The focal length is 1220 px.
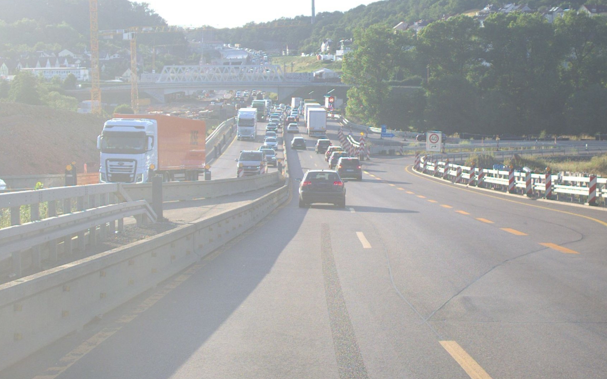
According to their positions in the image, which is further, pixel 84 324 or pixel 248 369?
pixel 84 324

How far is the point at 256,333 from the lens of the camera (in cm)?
1169

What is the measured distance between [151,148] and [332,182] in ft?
75.8

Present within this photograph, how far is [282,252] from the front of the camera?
72.9 feet

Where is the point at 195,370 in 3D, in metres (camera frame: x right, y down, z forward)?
(-0.84, 1.40, 9.50)

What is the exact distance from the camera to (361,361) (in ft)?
33.1

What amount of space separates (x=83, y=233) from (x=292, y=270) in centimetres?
348

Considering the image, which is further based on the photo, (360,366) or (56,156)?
(56,156)

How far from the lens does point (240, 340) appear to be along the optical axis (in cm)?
1106

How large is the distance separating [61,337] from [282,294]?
5.31 meters

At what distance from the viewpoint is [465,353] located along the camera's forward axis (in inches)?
415

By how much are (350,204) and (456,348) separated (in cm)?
3321

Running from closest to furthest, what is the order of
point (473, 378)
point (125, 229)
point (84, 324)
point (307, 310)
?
point (473, 378) < point (84, 324) < point (307, 310) < point (125, 229)

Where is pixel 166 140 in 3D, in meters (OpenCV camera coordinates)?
(-7.33, -2.62, 65.46)

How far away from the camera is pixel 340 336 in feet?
38.2

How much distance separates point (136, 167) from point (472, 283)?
49554mm

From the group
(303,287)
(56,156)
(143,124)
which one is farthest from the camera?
(56,156)

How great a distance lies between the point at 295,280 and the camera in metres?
16.9

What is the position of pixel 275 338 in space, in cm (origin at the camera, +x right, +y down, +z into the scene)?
(-25, 136, 1120)

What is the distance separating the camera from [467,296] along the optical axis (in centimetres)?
1512

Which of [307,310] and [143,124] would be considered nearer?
[307,310]

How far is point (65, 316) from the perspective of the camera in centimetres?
1058

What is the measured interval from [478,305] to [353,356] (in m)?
3.89
